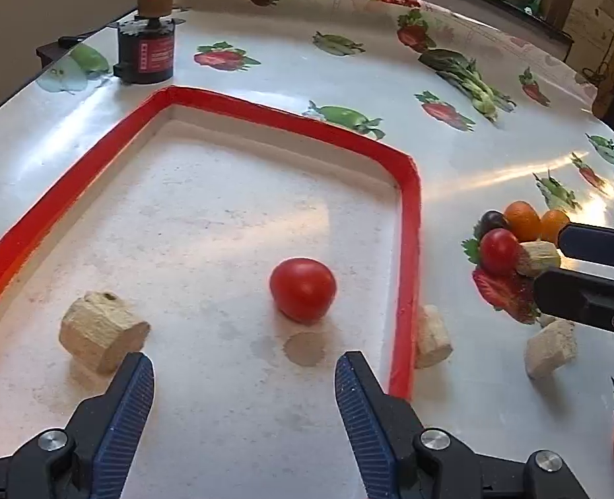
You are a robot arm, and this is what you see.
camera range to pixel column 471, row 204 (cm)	33
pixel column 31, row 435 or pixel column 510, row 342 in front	pixel column 31, row 435
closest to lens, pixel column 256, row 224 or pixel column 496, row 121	pixel column 256, row 224
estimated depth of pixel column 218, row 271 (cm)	22
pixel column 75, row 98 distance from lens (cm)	30
